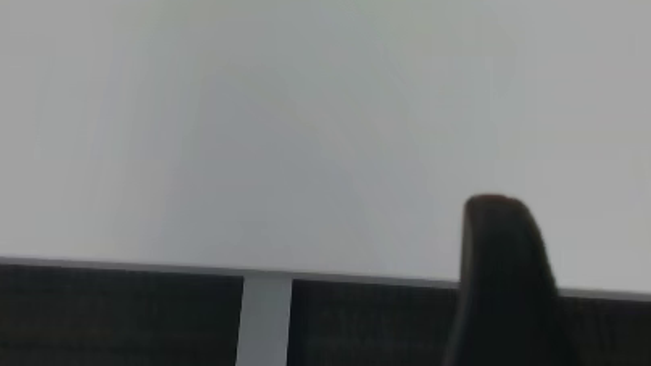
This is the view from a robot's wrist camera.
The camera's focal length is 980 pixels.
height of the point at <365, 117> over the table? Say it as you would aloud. Zero centimetres
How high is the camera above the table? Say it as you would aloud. Forty-seven centimetres
